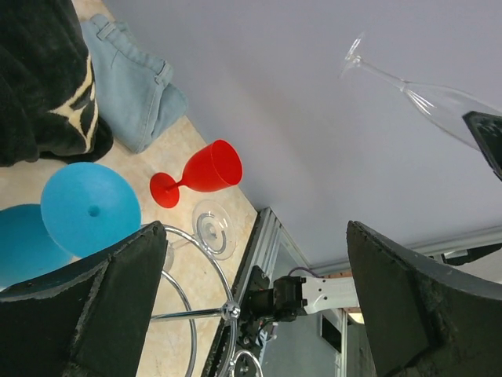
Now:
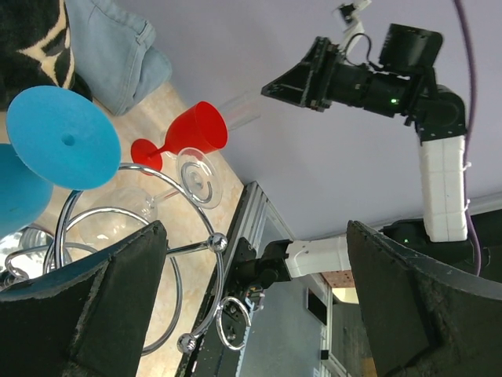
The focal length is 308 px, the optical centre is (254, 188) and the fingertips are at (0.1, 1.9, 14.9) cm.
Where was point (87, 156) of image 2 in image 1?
[110, 225]
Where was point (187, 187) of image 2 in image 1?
[201, 238]
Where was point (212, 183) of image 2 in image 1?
[226, 232]
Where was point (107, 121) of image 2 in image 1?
[128, 188]
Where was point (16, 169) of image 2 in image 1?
[44, 235]
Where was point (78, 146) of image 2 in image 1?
[102, 216]
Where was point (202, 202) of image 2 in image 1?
[216, 253]
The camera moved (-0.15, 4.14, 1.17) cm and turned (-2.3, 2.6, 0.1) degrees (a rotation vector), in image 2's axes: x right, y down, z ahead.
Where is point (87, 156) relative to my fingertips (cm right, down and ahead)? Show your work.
Same point in image 1: (110, 225)
Lens distortion: small
Corrected for the turn = (110, 225) rotated by (2.3, -2.6, -0.1) degrees = (93, 213)
Disparity in y = 213 − 156 = 57 px
Pixels from centre = 213 − 188 = 25 px
Depth = (focal length × move down − pixels from centre × move ahead) ÷ disparity = (308 × 4.14 − 25 × 1.17) ÷ 57 = (1275.12 − 29.25) ÷ 57 = 1245.87 ÷ 57 = 21.9 cm
Right of the camera ≈ -12.1 cm
Down from the camera ≈ -2.3 cm
Offset = (right, down, depth) − fingertips = (-12.1, -2.3, 21.9) − (0.1, 1.9, 14.9) = (-12.2, -4.2, 7.0) cm
If I closed now, would that point be between the fingertips? no
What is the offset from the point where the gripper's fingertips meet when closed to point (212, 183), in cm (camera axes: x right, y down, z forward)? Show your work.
Same point in image 1: (226, 232)
Lens distortion: small
Corrected for the turn = (226, 232) rotated by (2.3, -2.6, -0.1) degrees = (212, 220)
Disparity in y = 220 − 183 = 37 px
Pixels from centre = 220 − 188 = 32 px
Depth = (focal length × move down − pixels from centre × move ahead) ÷ disparity = (308 × 4.14 − 32 × 1.17) ÷ 37 = (1275.12 − 37.44) ÷ 37 = 1237.68 ÷ 37 = 33.5 cm
Right of the camera = (x − centre x) × depth ÷ focal length = (212 − 254) × 33.5 ÷ 308 = -4.6 cm
Down from the camera = (y − centre y) × depth ÷ focal length = (183 − 188) × 33.5 ÷ 308 = -0.5 cm
Offset = (right, down, depth) − fingertips = (-4.6, -0.5, 33.5) − (0.1, 1.9, 14.9) = (-4.7, -2.4, 18.6) cm
If I closed now, would that point be between the fingertips? no
